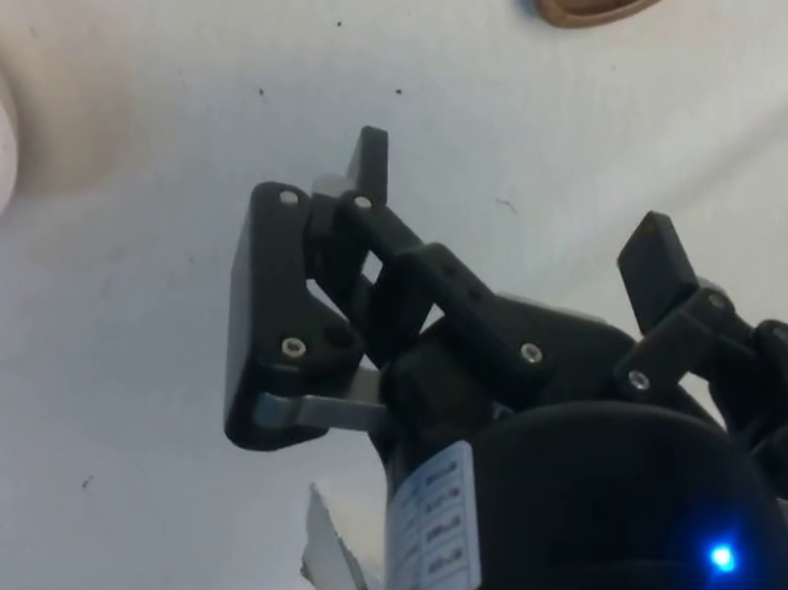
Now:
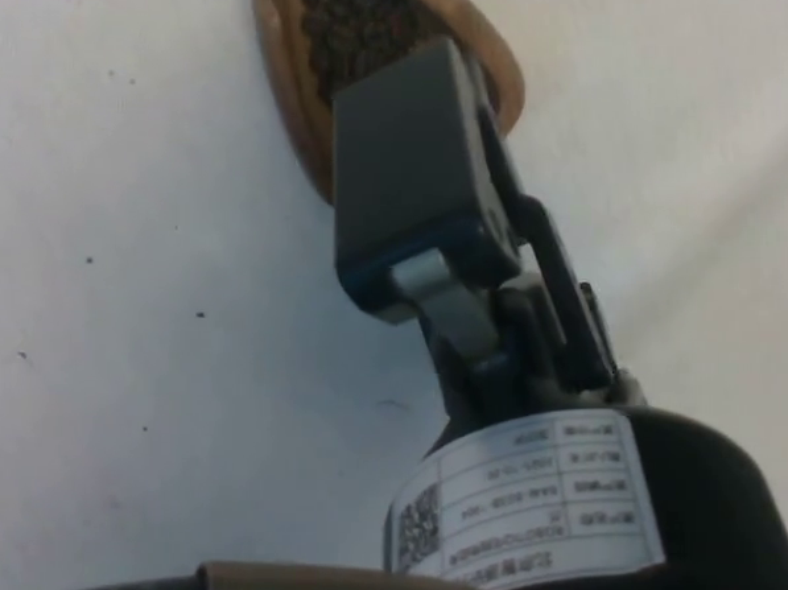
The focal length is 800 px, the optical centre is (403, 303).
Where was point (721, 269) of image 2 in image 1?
[778, 147]
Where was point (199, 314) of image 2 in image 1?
[398, 90]
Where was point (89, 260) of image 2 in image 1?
[338, 23]
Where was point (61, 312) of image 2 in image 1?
[301, 61]
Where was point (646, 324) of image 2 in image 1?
[712, 180]
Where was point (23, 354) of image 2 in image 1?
[260, 90]
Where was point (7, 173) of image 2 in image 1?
out of view
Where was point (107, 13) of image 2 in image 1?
out of view
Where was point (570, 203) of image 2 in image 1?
[691, 64]
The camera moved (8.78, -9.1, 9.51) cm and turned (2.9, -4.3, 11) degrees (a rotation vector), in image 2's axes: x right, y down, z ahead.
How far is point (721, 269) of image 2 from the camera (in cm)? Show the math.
Same point in image 1: (778, 147)
Lens distortion: small
Corrected for the turn = (778, 147) rotated by (-2.9, 4.3, -11) degrees = (815, 107)
Disparity in y = 107 − 269 = -162 px
Pixels from centre = 107 − 303 = -196 px
Depth = (focal length × move down − pixels from centre × move ahead) / disparity = (800 × (-9.1) − (-196) × 9.51) / (-162) = (-7280 − (-1863.96)) / (-162) = -5416.04 / (-162) = 33.4 cm
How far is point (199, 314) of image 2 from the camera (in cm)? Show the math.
Same point in image 1: (398, 90)
Lens distortion: small
Corrected for the turn = (398, 90) rotated by (-2.9, 4.3, -11) degrees = (421, 132)
Disparity in x = 421 − 199 = 222 px
Pixels from centre = 421 − 403 = 18 px
Depth = (focal length × move right − pixels from centre × move ahead) / disparity = (800 × 8.78 − 18 × 9.51) / 222 = (7024 − 171.18) / 222 = 6852.82 / 222 = 30.9 cm
